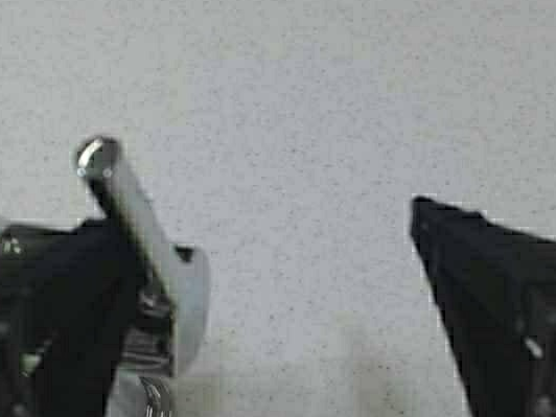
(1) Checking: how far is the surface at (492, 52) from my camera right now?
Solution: about 441 mm
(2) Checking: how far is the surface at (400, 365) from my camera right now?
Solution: about 353 mm
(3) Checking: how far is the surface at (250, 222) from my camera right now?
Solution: about 399 mm
